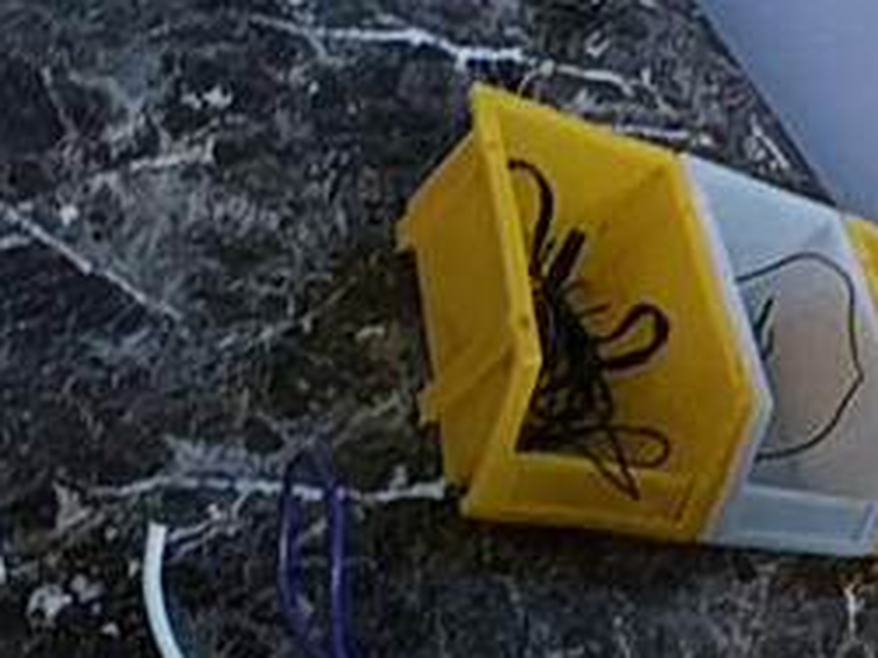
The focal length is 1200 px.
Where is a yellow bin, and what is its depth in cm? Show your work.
Position in the image: (620, 190)
Edge pixels: (551, 115), (602, 525)
Apparent span = √((602 − 551)² + (525 − 115)²) = 413 px
Real span ≈ 18.1 cm
Distance = focal length × real span / apparent span = 1200 × 18.1 / 413 = 52.6 cm
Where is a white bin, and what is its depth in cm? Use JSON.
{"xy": [830, 449], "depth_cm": 56.4}
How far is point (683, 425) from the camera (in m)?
0.507
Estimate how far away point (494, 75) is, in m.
0.664
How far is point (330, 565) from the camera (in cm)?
43.4
